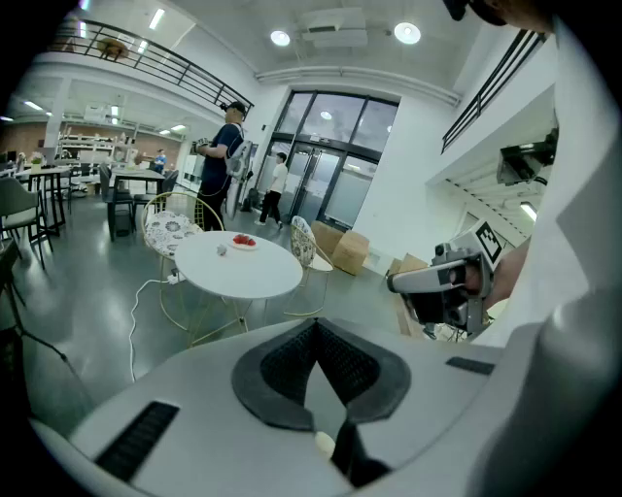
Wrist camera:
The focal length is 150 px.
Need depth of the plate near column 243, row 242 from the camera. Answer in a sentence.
The plate near column 243, row 242 appears at a camera distance of 62.7 centimeters.
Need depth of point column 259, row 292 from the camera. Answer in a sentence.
Point column 259, row 292 appears at a camera distance of 39.8 centimeters.
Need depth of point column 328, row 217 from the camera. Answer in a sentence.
Point column 328, row 217 appears at a camera distance of 406.2 centimeters.
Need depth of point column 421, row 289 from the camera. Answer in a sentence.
Point column 421, row 289 appears at a camera distance of 16.8 centimeters.
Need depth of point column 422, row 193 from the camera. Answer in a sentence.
Point column 422, row 193 appears at a camera distance of 285.1 centimeters.
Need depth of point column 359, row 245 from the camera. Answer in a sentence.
Point column 359, row 245 appears at a camera distance of 276.0 centimeters.
